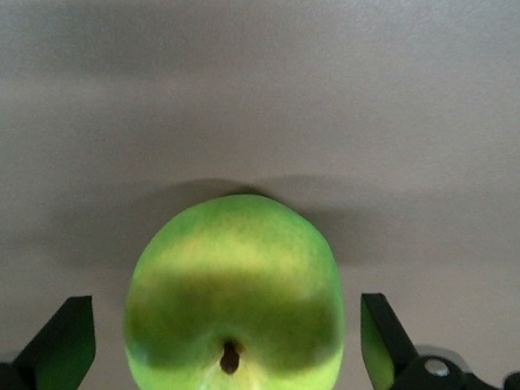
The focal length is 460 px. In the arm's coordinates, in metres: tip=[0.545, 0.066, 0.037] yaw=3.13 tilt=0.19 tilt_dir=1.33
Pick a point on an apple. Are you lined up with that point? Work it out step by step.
Apple: pixel (233, 318)
Where the gripper would land: (227, 303)
Gap right in the picture ≈ 0.004 m
Gap up in the picture ≈ 0.014 m (as if seen from straight overhead; perspective puts the point's pixel below the landing spot)
Picture right, in the arm's axes = (cos(yaw), sin(yaw)) = (cos(3.13), sin(3.13)) = (-1.000, 0.012)
Picture up, in the arm's axes = (-sin(yaw), cos(yaw)) = (-0.012, -1.000)
Move = gap right × picture right + gap up × picture up = 0.004 × (-1.000, 0.012) + 0.014 × (-0.012, -1.000) = (-0.004, -0.014) m
Target = tip + move = (0.545, 0.066) + (-0.004, -0.014) = (0.541, 0.052) m
Distance to move = √((-0.004)² + (-0.014)²) = 0.015 m
Lined up (within 0.02 m)? 0.015 < 0.02, so yes
